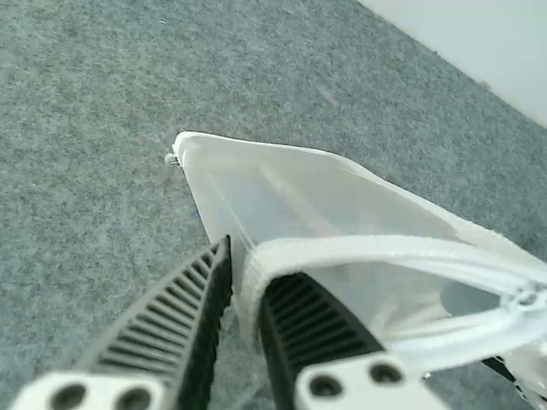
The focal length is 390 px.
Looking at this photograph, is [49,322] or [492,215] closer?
[49,322]

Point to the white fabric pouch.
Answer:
[342,213]

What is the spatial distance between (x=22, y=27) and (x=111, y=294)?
0.22 meters

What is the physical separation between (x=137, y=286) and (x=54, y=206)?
80 mm

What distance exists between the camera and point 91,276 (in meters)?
0.26

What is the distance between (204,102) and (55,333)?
21.1 centimetres

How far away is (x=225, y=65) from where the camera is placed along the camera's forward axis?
355 mm

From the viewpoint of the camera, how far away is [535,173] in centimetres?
43.6

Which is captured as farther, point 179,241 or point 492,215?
point 492,215

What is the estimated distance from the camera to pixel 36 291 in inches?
9.59

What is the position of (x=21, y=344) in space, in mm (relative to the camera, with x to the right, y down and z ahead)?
(-153, 82, 234)

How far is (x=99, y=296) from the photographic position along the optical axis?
254 millimetres

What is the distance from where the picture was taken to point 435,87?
43.4cm

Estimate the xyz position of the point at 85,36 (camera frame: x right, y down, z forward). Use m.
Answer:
(-0.154, -0.141, 0.316)

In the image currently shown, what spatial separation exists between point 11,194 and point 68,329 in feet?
0.33

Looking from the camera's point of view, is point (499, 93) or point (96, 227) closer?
point (96, 227)

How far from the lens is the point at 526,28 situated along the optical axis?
36.3cm

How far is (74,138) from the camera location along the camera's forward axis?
0.29 meters
